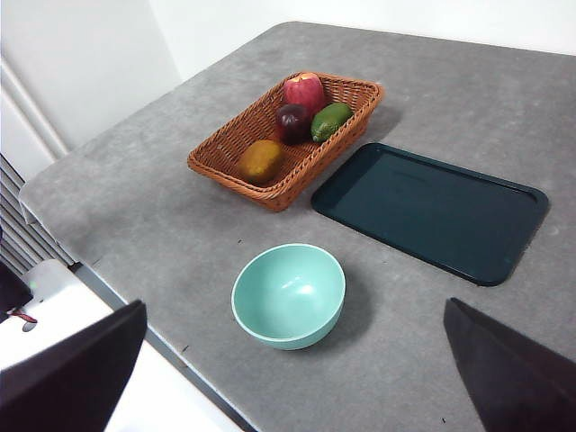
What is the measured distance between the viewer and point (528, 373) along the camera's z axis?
84 millimetres

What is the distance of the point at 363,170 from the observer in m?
0.60

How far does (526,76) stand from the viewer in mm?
688

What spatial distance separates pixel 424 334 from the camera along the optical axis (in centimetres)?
41.4

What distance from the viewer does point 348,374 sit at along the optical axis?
1.315ft

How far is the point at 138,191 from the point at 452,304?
644 millimetres

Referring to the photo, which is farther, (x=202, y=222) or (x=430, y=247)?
(x=202, y=222)

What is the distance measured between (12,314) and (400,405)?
49.6cm

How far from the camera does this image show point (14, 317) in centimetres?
53.5

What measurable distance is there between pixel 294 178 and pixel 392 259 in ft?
0.53

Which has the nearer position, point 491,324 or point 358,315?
point 491,324

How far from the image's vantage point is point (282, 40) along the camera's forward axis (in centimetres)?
99.3

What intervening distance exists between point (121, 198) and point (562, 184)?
64.3 centimetres

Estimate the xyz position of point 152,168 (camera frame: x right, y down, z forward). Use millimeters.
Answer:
(-252, -82, 718)

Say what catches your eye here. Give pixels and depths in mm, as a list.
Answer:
- wicker basket (220, 152): 645 mm
- dark tray (429, 211): 520 mm

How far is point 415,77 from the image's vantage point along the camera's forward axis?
29.78 inches

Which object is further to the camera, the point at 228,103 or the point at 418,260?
the point at 228,103

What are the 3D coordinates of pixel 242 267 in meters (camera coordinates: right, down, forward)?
(-0.068, 0.068, 0.523)
